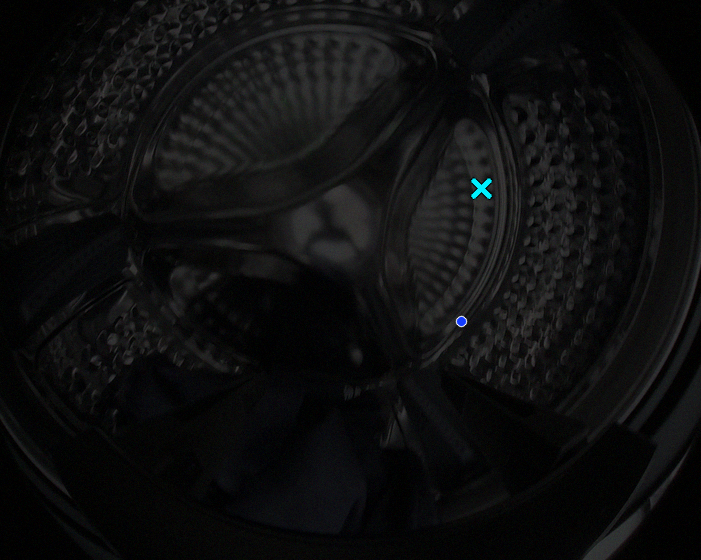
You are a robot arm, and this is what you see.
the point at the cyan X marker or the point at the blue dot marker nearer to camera the point at the cyan X marker
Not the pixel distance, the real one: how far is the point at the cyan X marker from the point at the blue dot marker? 19.6 centimetres
